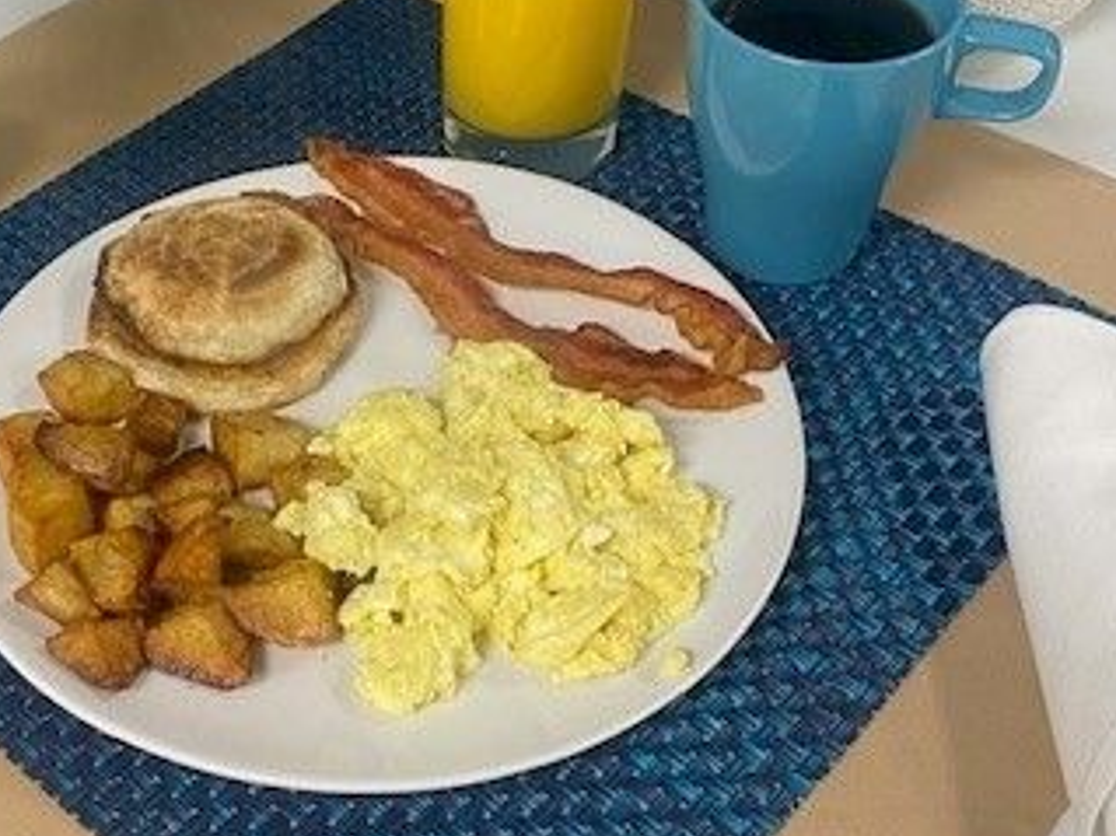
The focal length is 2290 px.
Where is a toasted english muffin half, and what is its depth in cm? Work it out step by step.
Position in the image: (225, 302)
Edge pixels: (92, 299), (358, 309)
Size in the image = √((358 − 92)² + (309 − 299)²) = 266 px
True size ≈ 8.4 cm
Distance from the camera = focal length × true size ÷ size in the image = 2290 × 8.4 ÷ 266 = 72.3 cm
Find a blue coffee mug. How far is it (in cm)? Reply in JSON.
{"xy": [830, 103], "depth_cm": 71.3}
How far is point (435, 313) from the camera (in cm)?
73.9
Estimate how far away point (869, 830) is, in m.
0.617
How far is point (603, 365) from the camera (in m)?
0.711
